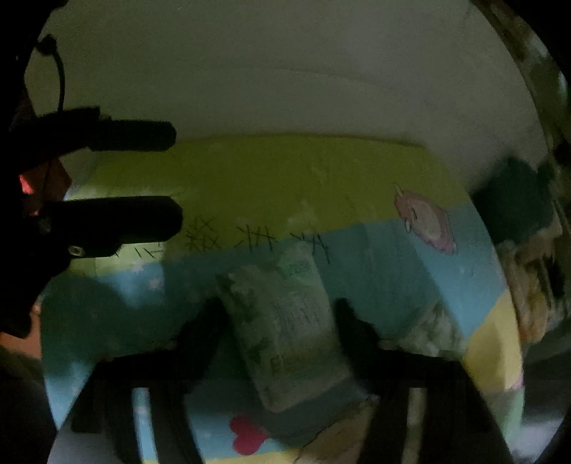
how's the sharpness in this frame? Soft and blurry
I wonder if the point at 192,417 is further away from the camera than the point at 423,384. Yes
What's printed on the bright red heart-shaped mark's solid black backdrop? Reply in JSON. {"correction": "the heart-shaped mark is on a blue backdrop, not black", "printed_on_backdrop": null}
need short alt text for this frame A pale packet sits between dark gripper jaws above a colorful illustrated surface.
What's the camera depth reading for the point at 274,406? Roughly 7.7 centimetres
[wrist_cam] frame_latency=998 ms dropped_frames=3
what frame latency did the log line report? The log line reported a frame latency of 998 ms.
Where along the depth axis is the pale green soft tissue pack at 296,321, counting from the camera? Roughly 9.2 centimetres
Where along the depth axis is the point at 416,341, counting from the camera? Roughly 10.2 centimetres
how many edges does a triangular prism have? Nine edges
